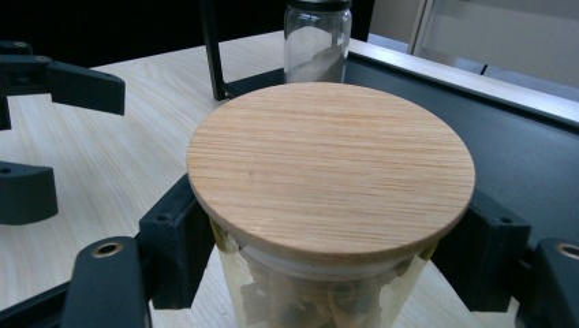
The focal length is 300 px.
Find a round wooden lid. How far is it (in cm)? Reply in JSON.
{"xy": [331, 167], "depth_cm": 6.6}
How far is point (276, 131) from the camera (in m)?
0.076
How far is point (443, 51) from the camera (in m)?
1.484
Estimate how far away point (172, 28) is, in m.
0.734
